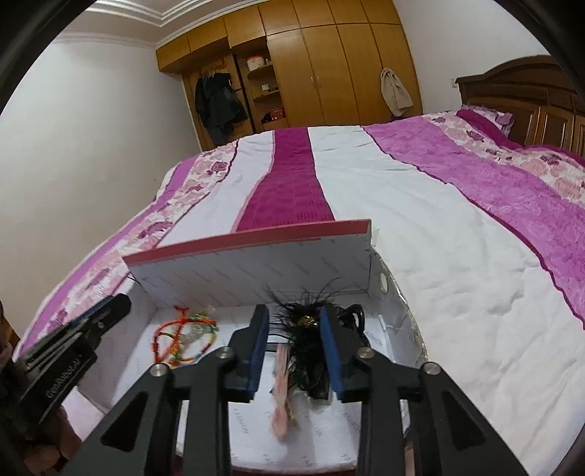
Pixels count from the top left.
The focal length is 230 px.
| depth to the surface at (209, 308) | 24 cm. |
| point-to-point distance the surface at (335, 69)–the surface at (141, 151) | 221 cm. |
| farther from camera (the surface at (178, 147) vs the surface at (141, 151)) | The surface at (178, 147). |
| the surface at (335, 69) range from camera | 176 cm. |
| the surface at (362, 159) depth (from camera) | 70 cm. |
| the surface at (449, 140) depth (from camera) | 76 cm. |
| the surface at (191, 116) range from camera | 258 cm. |
